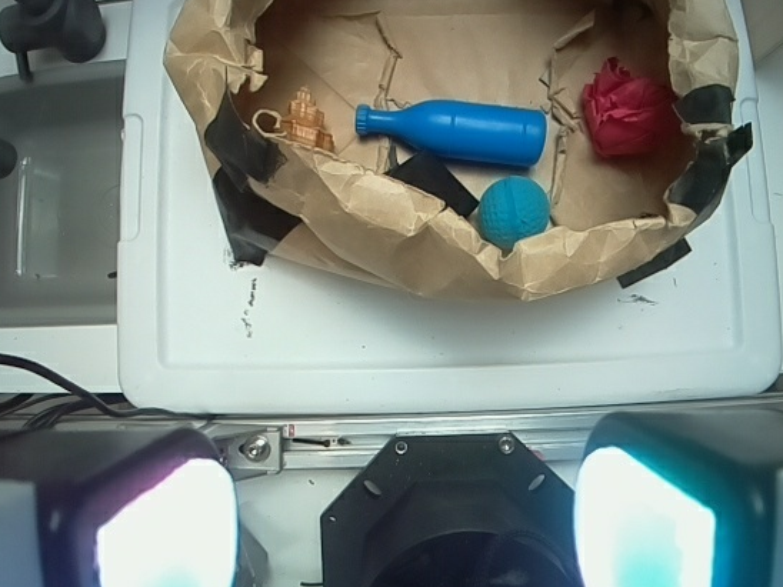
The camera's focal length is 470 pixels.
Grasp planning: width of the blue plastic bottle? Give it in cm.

I'd put it at 3.3 cm.

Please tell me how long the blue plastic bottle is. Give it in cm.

Estimated 11.0 cm.

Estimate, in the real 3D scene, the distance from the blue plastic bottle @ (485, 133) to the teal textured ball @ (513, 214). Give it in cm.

Roughly 5.2 cm in a straight line.

